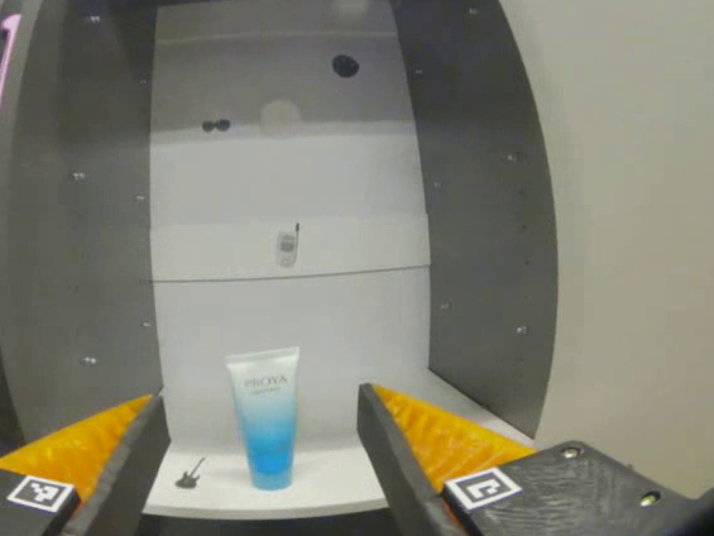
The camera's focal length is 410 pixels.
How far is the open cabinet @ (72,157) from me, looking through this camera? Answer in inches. 10.1 inches, roughly.
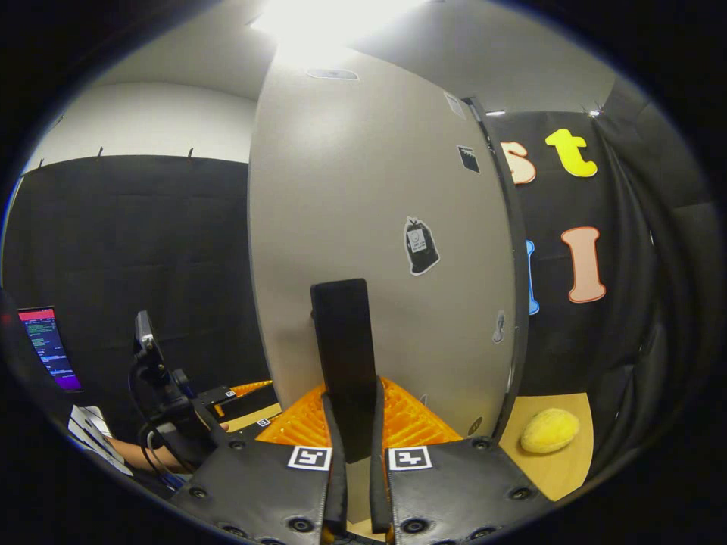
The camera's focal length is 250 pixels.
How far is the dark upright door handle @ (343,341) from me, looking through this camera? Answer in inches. 4.5 inches, roughly.
